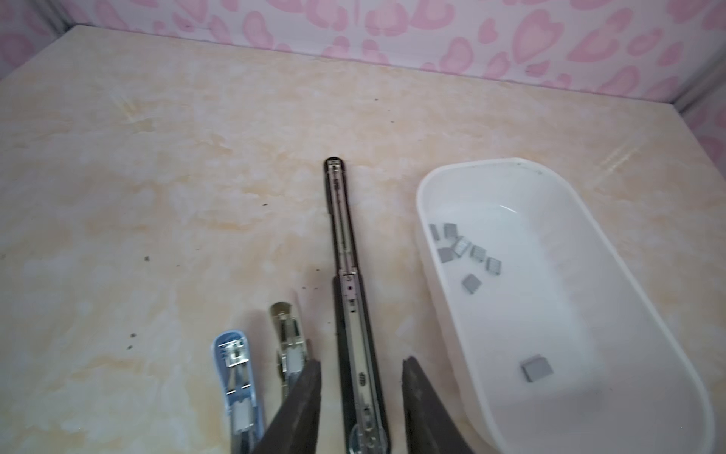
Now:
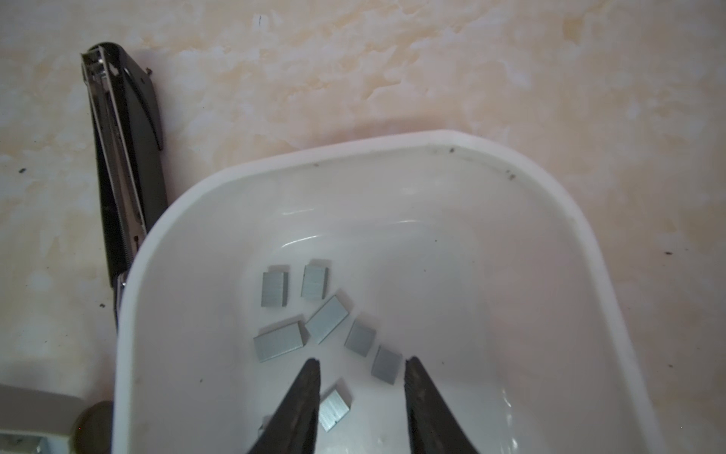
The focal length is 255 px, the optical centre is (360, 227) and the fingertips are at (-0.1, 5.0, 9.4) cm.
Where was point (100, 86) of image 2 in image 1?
[332, 176]
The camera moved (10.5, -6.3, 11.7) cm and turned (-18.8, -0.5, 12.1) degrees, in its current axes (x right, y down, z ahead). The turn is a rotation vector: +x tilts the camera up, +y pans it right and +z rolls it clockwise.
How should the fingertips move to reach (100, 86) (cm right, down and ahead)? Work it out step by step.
Match in image 1: (332, 176)
Lens distortion: small
Corrected for the turn = (332, 176) rotated by (18.8, 0.5, -12.1) degrees = (310, 88)
Parallax in x = 310 − 100 = 210 px
Pixels from centre = 310 − 360 = -50 px
Depth = (focal length × move right − pixels from centre × move ahead) / parallax = (255 × 10.5 − (-50) × 11.7) / 210 = (2677.5 − (-585)) / 210 = 3262.5 / 210 = 15.5 cm
Right of the camera ≈ -15.9 cm
Down from the camera ≈ -8.1 cm
Offset = (right, down, depth) − fingertips = (-15.9, -8.1, 15.5) − (-0.1, 5.0, 9.4) = (-15.8, -13.1, 6.1) cm
If I closed now, would that point be between the fingertips? no
